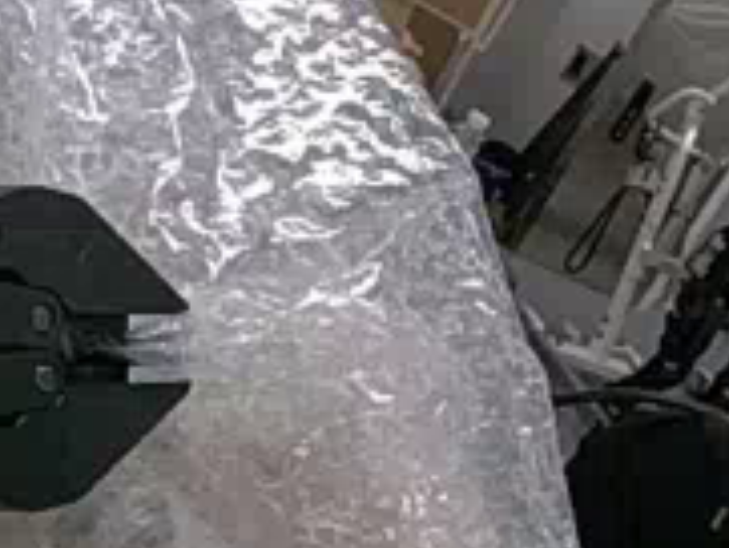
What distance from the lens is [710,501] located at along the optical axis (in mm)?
1127

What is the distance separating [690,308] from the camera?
286.1 centimetres

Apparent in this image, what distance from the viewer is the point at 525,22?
5254mm

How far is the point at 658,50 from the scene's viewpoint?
444.1 centimetres

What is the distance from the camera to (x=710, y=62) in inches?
178.67

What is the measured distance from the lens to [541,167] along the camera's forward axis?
15.236ft

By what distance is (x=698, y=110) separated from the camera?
3376 mm

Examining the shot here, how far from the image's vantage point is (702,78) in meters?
4.561

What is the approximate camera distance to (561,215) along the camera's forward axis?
4647 millimetres
